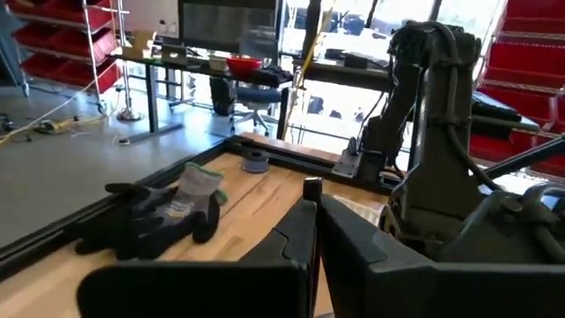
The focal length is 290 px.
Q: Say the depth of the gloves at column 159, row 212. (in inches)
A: Somewhere near 17.9 in.
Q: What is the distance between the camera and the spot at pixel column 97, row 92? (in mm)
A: It's 3463 mm away.
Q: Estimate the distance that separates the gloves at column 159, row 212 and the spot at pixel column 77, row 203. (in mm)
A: They're about 2106 mm apart.
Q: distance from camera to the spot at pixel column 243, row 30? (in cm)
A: That's 348.2 cm.
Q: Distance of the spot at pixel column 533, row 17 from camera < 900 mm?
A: no
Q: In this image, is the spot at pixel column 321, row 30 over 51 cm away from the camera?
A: yes
